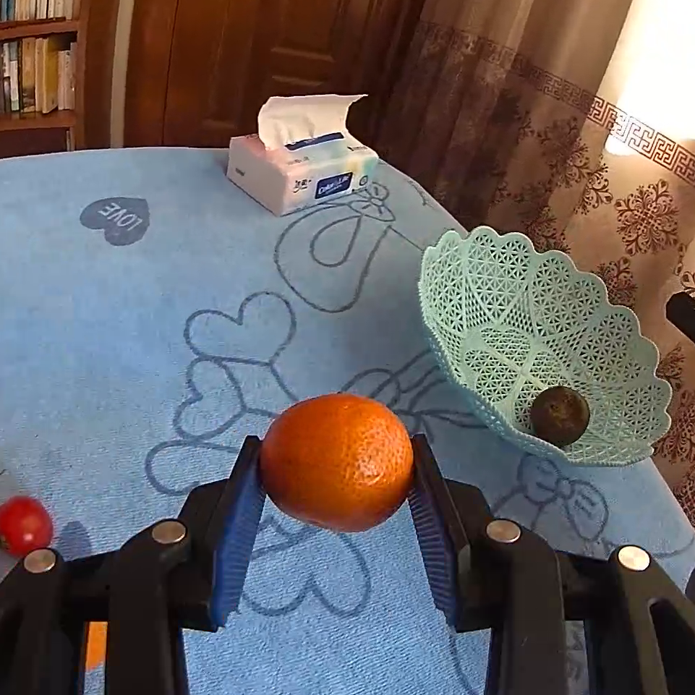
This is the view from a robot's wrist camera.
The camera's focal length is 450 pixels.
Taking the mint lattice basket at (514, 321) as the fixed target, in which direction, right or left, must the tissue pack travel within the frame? right
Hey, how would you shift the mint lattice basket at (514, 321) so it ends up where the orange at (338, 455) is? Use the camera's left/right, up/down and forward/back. 152 mm left / 37 mm down / 263 mm back
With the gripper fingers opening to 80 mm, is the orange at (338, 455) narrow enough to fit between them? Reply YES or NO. YES
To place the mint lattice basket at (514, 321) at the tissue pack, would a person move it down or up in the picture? up
